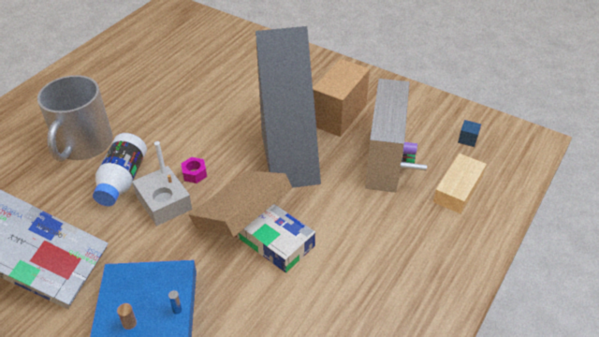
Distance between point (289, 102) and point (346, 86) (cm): 10.8
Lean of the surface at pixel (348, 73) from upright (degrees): 90
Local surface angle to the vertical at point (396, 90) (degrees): 90
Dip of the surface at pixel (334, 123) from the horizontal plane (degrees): 90
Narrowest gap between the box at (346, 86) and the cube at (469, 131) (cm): 14.9
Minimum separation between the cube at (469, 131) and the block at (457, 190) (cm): 4.9
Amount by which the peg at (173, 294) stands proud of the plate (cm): 3.0
